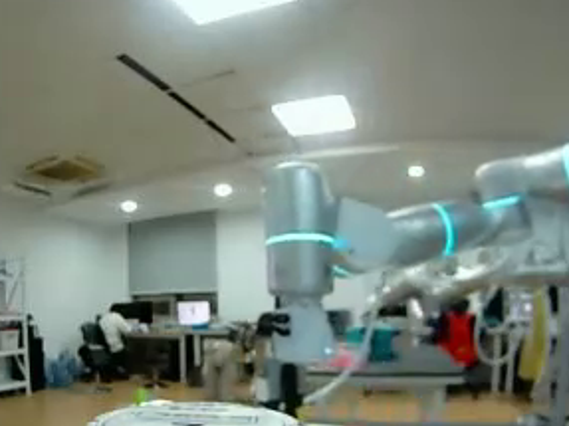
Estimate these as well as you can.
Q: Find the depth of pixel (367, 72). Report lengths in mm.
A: 2937 mm
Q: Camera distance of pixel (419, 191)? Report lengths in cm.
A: 527.3 cm
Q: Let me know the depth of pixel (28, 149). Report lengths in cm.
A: 348.1 cm
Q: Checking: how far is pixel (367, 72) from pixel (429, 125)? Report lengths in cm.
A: 110.9 cm
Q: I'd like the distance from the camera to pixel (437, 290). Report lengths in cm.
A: 171.7 cm
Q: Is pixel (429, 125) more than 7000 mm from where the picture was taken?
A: No
